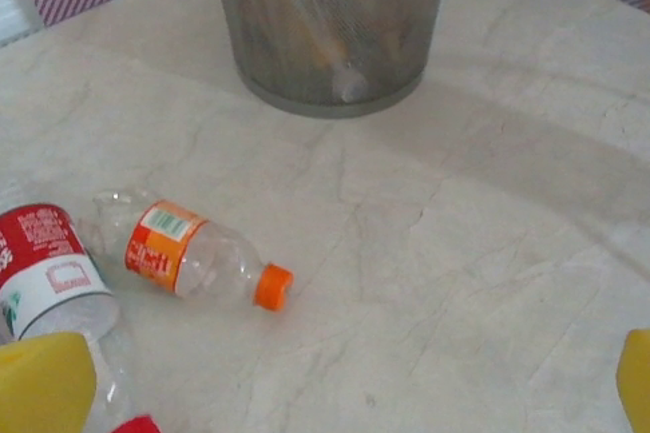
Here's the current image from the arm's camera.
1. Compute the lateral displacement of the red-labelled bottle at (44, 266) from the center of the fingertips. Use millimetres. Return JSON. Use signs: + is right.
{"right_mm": -198}
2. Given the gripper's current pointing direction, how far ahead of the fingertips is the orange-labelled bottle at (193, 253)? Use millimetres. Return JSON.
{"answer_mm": 227}
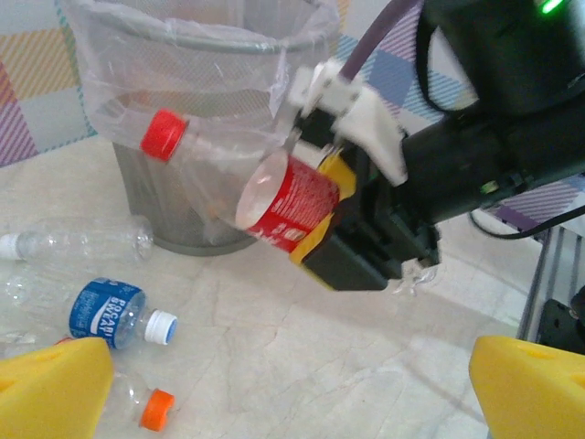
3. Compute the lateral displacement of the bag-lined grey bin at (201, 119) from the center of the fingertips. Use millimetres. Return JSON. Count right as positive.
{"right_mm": -75}
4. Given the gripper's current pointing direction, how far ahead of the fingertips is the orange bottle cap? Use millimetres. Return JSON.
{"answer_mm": 132}
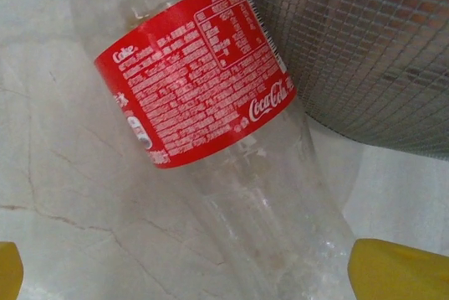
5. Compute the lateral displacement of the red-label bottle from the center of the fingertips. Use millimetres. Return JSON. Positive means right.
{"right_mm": 5}
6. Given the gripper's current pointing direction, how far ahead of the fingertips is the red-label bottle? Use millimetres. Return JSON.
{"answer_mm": 29}
